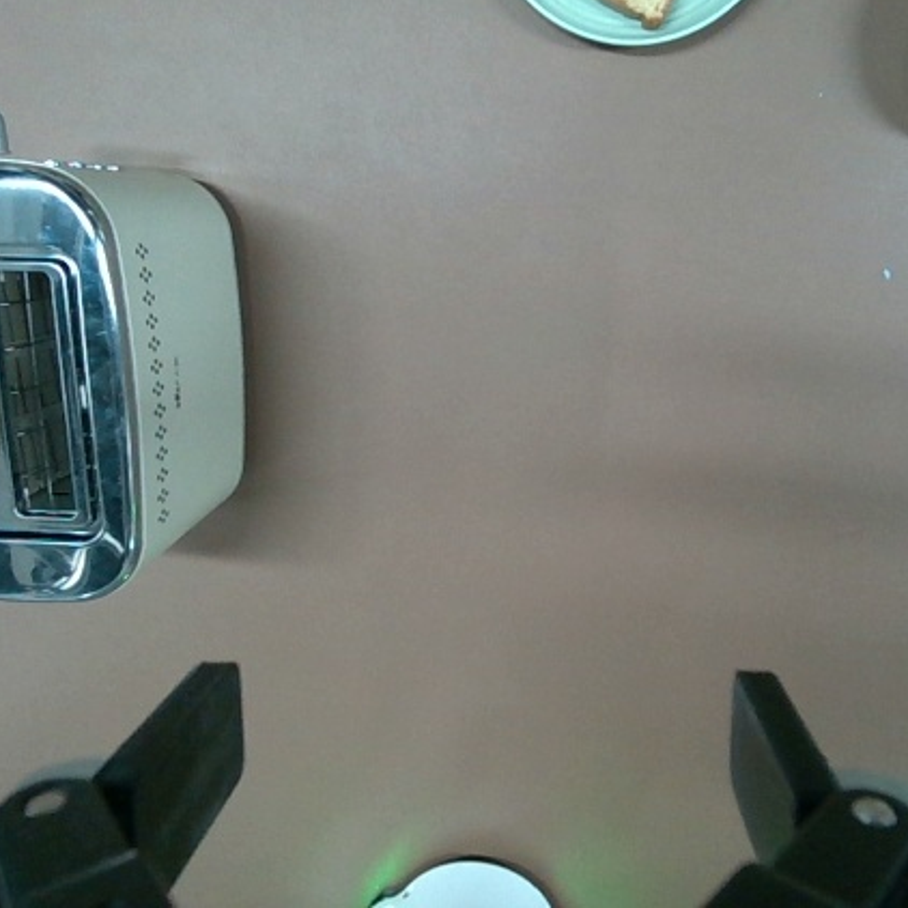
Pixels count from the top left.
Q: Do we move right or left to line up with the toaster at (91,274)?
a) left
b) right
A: a
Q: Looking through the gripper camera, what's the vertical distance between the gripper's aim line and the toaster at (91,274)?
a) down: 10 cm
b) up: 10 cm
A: b
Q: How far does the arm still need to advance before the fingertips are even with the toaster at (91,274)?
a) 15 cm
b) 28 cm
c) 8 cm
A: b
